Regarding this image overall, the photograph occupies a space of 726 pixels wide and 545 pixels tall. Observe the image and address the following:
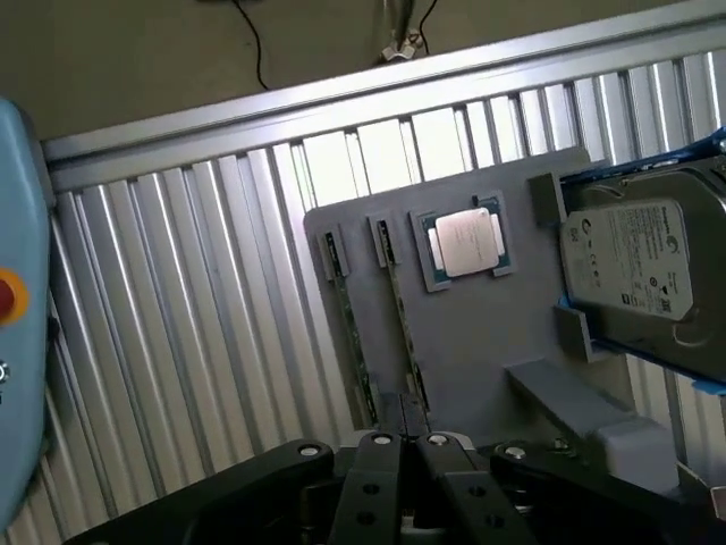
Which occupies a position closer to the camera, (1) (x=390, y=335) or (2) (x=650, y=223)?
(2) (x=650, y=223)

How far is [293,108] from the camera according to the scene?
317 millimetres

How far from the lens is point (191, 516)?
3.08 inches

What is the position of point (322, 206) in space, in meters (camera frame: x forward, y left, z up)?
(0.316, 0.028, 0.051)

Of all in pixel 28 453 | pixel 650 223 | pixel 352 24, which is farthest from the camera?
pixel 352 24

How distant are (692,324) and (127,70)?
1.313 m

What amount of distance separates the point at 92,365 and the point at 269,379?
132 millimetres

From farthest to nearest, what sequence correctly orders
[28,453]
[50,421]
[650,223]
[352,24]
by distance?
[352,24] → [50,421] → [28,453] → [650,223]

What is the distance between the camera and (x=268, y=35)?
1.121m

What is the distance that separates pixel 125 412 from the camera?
331mm

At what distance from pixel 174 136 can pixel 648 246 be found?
0.307 metres

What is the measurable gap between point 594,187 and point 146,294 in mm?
306

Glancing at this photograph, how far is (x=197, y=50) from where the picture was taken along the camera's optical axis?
112.5 centimetres

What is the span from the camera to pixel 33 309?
0.281 metres

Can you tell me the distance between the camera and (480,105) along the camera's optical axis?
31.7 cm

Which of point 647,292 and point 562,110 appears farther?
point 562,110

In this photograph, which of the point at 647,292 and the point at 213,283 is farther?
the point at 213,283

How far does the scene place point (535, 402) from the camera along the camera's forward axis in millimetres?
271

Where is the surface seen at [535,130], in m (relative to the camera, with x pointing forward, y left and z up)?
(0.320, -0.125, 0.106)

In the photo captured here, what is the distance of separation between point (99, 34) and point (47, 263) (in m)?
1.136

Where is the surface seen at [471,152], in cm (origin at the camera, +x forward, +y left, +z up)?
(32.2, -7.9, 9.0)

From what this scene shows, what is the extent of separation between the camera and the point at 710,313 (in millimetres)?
193

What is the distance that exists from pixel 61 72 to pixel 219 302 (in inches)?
46.31
